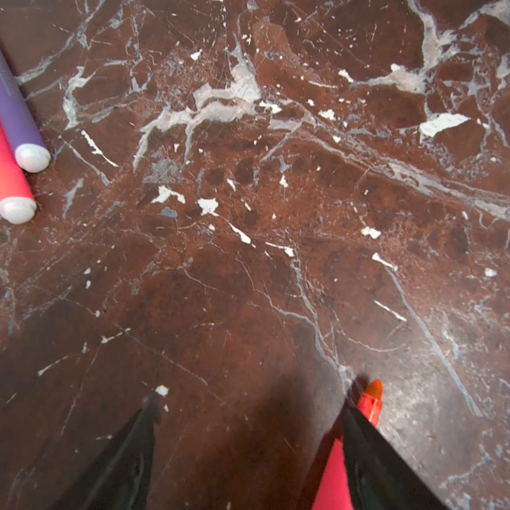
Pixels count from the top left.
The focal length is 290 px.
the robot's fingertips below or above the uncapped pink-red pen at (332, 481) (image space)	above
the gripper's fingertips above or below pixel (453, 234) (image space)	below
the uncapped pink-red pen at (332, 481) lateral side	right
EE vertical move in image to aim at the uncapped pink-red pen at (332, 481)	down
